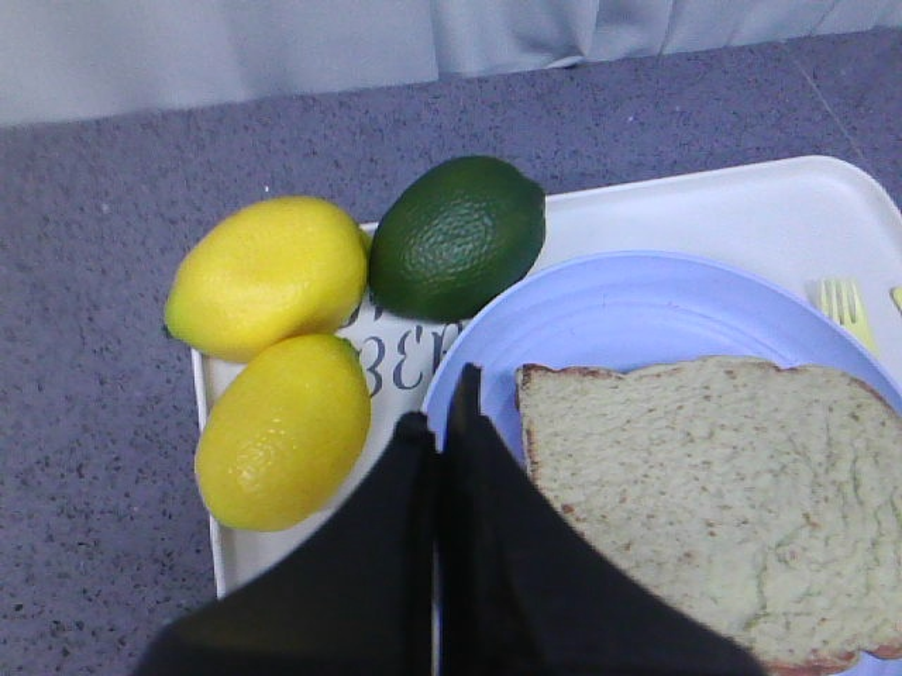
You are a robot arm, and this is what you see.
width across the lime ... 6.1 cm
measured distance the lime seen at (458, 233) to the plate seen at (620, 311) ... 9.7 cm
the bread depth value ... 24.6 cm
